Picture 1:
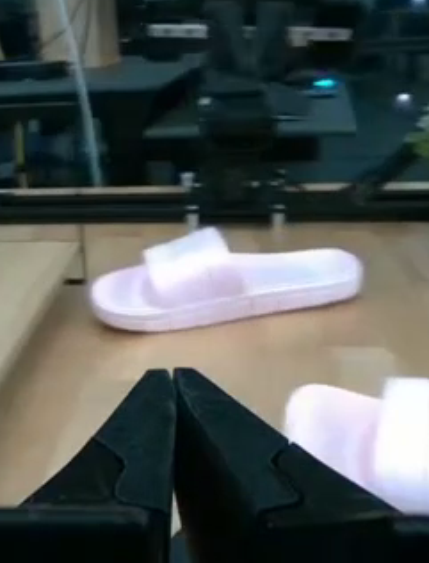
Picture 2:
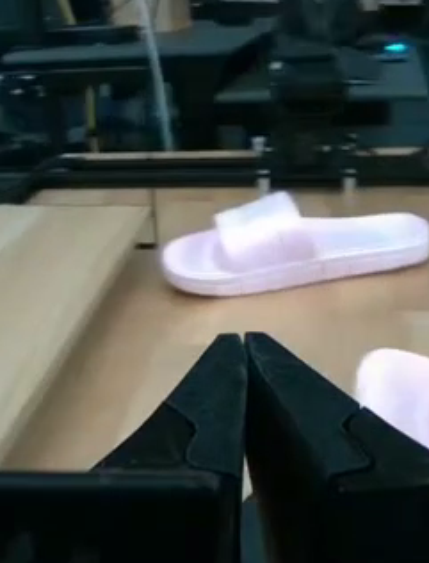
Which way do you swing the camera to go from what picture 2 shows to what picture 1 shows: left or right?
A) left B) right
B
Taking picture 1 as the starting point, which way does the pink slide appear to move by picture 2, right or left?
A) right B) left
A
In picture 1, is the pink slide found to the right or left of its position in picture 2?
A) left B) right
A
